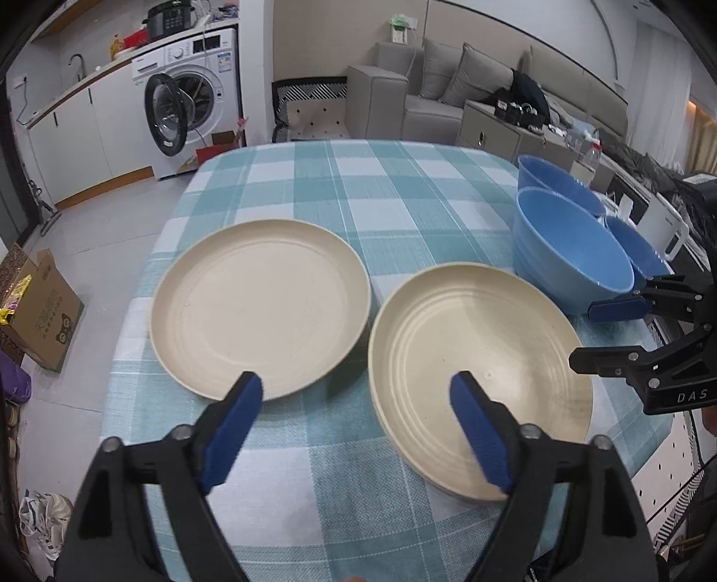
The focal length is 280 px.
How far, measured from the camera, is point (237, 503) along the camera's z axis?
0.442 feet

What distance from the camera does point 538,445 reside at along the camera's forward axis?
59 millimetres

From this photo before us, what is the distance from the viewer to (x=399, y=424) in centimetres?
17.4

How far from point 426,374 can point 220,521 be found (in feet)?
0.627

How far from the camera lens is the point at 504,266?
308 mm

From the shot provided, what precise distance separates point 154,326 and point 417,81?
206.6cm

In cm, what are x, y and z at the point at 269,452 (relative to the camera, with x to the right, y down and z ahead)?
(-6.2, 11.2, 16.4)

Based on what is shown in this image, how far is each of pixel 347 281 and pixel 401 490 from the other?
0.590 feet

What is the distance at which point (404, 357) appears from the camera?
0.212 meters

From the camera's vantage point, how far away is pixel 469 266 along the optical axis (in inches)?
9.53

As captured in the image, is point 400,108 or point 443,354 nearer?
point 443,354

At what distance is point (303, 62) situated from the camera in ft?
4.715

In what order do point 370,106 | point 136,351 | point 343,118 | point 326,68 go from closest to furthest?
point 136,351 → point 370,106 → point 326,68 → point 343,118

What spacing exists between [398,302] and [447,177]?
0.341 m

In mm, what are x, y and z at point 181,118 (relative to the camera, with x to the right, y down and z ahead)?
(-782, -774, 884)

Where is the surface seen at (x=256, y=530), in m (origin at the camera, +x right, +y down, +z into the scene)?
(-0.067, 0.157, 0.124)

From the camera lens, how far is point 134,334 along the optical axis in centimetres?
20.8

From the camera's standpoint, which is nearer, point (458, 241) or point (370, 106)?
point (458, 241)

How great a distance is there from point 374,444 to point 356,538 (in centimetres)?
7.2

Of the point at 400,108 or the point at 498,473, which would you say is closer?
the point at 498,473

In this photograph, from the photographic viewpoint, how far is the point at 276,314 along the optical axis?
0.241 metres

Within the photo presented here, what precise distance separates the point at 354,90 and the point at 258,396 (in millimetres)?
1810

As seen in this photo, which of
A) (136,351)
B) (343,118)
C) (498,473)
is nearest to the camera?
(498,473)
